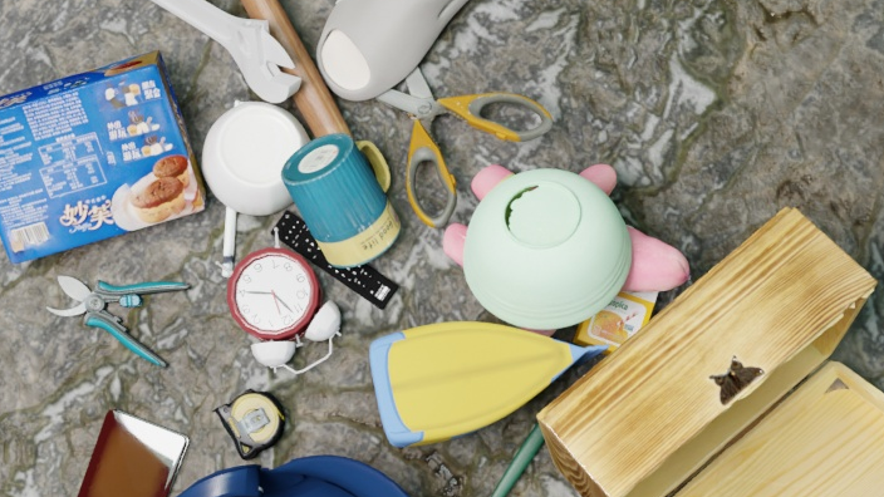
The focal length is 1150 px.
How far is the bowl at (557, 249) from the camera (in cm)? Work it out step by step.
Opposite edges: (462, 251), (631, 251)
Actual size across the view ≈ 14.8 cm
Apparent size = 631 - 462 = 169 px
Distance from the camera = focal length · actual size / apparent size = 1150 · 14.8 / 169 = 100.7 cm
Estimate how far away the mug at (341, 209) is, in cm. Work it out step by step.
Opposite edges: (313, 139), (376, 258)
Actual size across the view ≈ 13.2 cm
Apparent size = √((376 - 313)² + (258 - 139)²) = 135 px
Distance from the camera = focal length · actual size / apparent size = 1150 · 13.2 / 135 = 112.4 cm
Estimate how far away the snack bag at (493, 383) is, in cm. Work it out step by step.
Opposite edges: (376, 395), (604, 348)
Actual size across the view ≈ 21.5 cm
Apparent size = √((604 - 376)² + (395 - 348)²) = 233 px
Distance from the camera = focal length · actual size / apparent size = 1150 · 21.5 / 233 = 106.1 cm
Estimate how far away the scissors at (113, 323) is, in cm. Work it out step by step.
Opposite edges: (47, 310), (188, 285)
Actual size across the view ≈ 14.6 cm
Apparent size = √((188 - 47)² + (310 - 285)²) = 143 px
Distance from the camera = focal length · actual size / apparent size = 1150 · 14.6 / 143 = 117.4 cm
